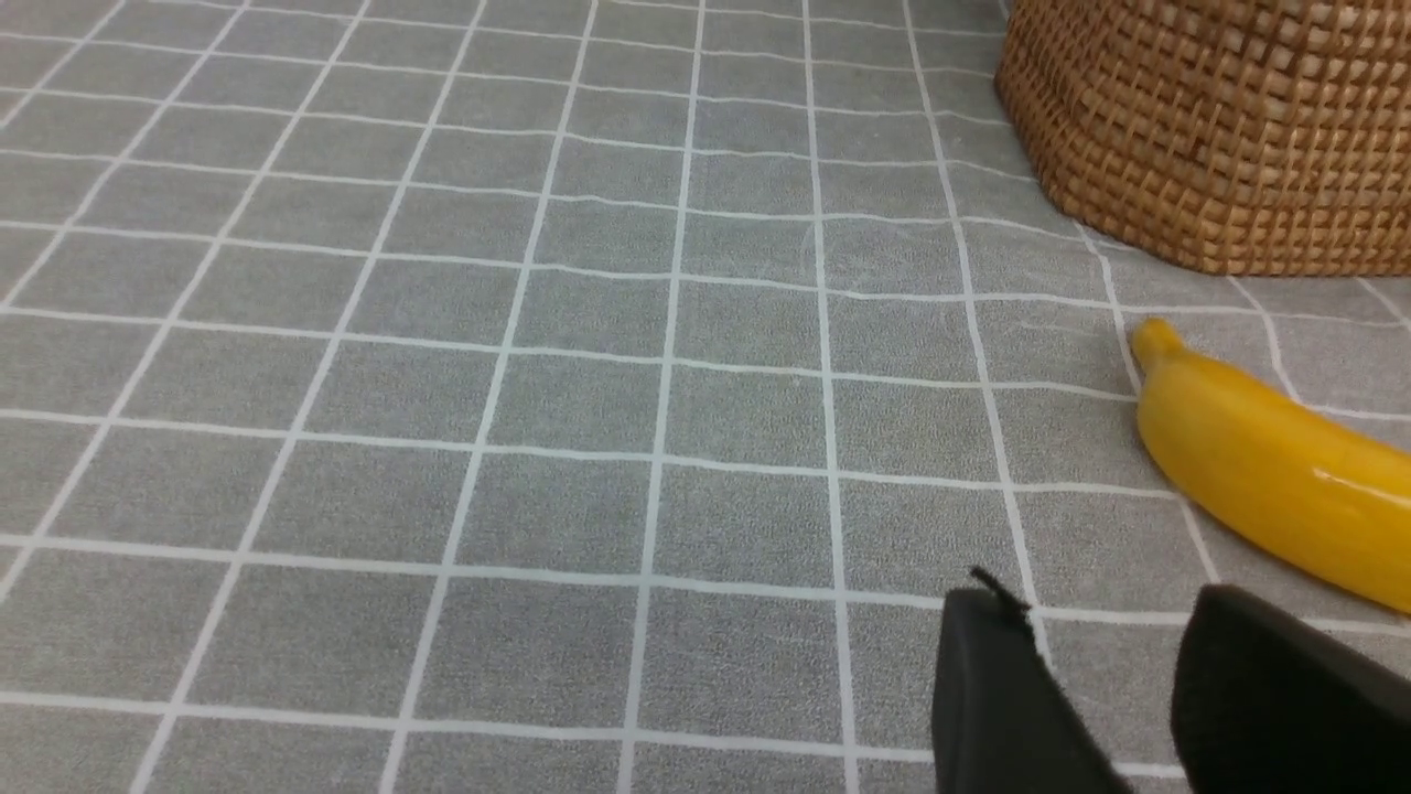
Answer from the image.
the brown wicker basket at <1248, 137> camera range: 31cm
